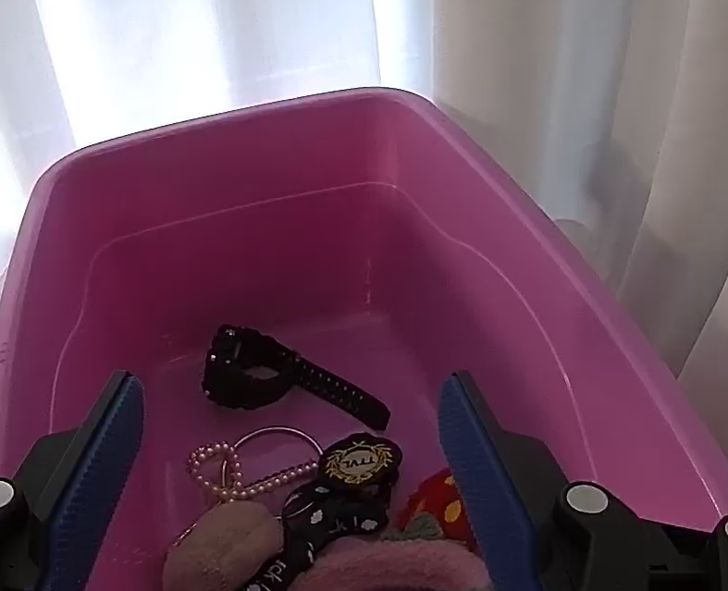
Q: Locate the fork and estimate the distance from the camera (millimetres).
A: no fork in view
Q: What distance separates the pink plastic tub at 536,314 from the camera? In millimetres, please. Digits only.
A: 265
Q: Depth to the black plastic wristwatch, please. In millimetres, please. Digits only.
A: 399
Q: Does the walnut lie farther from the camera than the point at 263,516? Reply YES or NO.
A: no walnut visible
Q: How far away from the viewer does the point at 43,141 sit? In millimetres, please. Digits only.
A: 315
